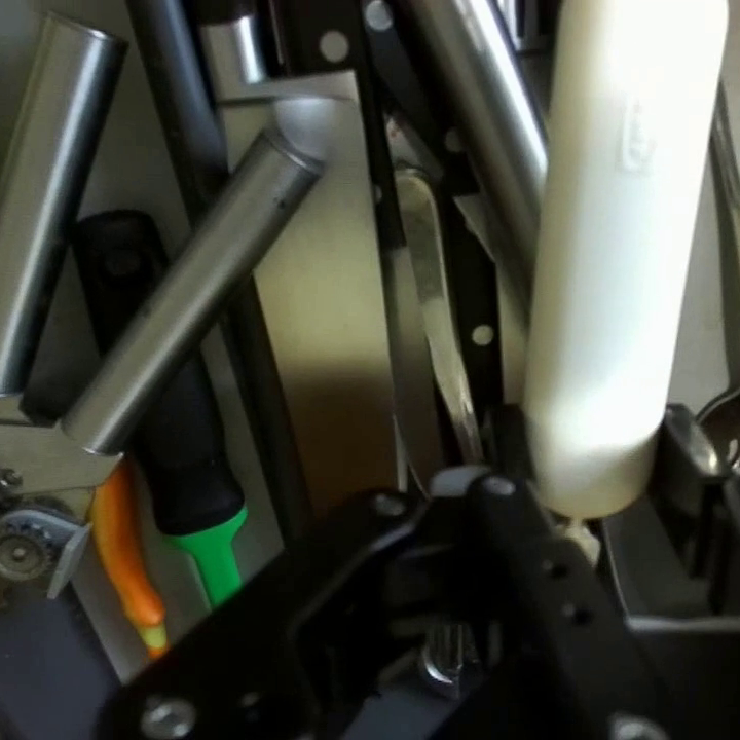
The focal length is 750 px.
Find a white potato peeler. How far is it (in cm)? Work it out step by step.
Location: (627, 257)
Edge pixels: (534, 253), (688, 270)
Apparent size = √((688 − 534)² + (270 − 253)²) = 155 px
True size ≈ 2.9 cm
Distance from the camera = focal length × true size / apparent size = 750 × 2.9 / 155 = 14.0 cm
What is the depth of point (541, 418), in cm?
15.8
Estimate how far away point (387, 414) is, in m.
0.246
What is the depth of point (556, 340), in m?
0.150
